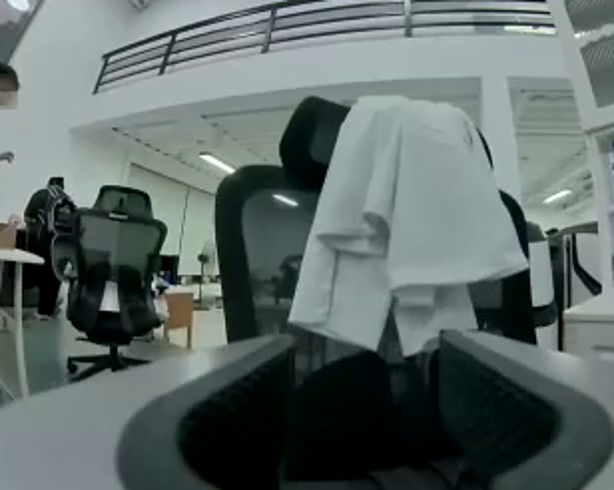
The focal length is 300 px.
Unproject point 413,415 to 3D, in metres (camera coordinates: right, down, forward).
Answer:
(0.123, 0.218, 0.344)

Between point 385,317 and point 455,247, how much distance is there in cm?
12.1

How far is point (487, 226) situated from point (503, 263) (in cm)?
5.1

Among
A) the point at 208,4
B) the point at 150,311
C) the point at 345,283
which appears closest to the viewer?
the point at 345,283

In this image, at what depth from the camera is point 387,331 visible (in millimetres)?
371

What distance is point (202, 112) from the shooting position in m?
3.13

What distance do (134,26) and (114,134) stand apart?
1655 mm

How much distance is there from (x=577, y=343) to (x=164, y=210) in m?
6.20

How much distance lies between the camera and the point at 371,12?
2.44m

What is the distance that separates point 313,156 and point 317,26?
3029mm

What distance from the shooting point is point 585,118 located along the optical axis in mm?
618

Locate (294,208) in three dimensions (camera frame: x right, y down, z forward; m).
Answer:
(-0.019, -0.053, 0.435)

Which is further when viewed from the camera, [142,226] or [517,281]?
[142,226]

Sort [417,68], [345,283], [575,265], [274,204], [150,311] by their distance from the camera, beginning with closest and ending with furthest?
[345,283], [274,204], [575,265], [150,311], [417,68]

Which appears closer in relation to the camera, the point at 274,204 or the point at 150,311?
the point at 274,204

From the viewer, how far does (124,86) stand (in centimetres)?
329.1

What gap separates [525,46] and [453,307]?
8.934 feet

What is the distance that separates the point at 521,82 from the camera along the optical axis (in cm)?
184.4

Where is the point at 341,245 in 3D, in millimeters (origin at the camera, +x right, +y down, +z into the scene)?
(42, 2, 371)

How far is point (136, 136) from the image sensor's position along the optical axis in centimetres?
443.4

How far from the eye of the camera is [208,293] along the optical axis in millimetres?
6577

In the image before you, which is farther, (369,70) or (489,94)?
(369,70)

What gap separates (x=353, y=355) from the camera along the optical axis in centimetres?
36.2
